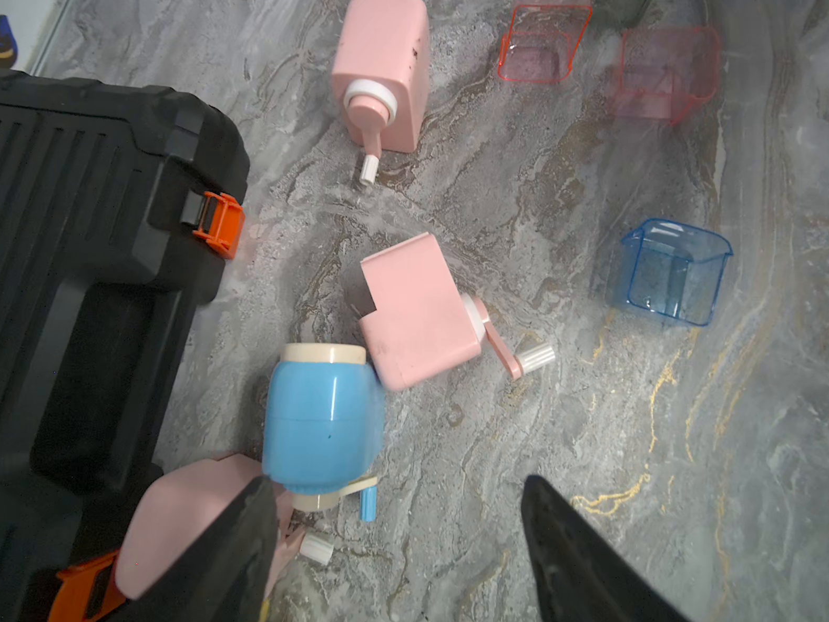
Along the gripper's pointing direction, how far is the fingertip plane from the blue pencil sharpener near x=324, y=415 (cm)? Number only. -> 7.1
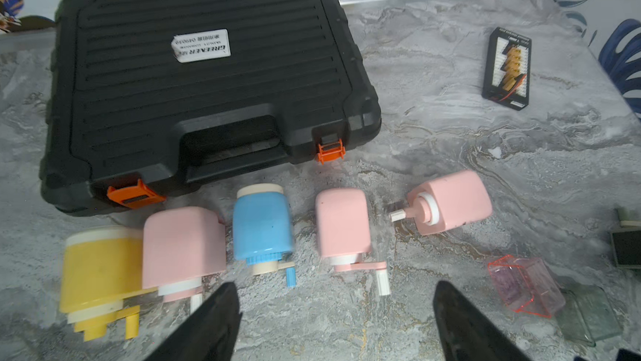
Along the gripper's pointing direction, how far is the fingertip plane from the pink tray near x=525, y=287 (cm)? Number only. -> 14.9
